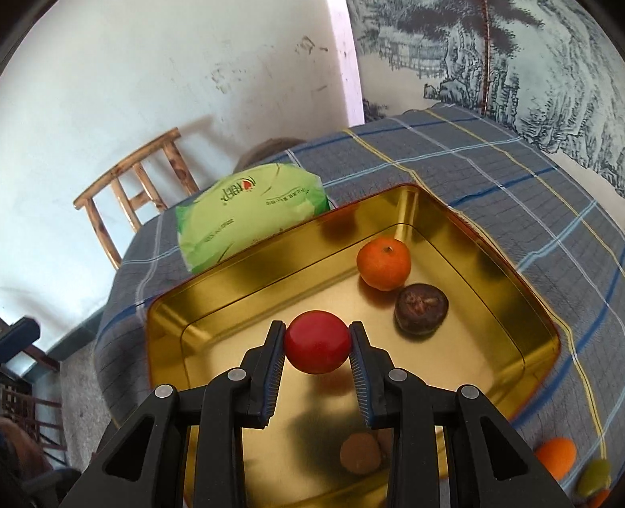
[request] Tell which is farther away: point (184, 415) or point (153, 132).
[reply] point (153, 132)
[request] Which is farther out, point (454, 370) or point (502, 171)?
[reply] point (502, 171)
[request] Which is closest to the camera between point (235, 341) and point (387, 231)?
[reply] point (235, 341)
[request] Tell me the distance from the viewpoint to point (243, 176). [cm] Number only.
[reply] 19.7
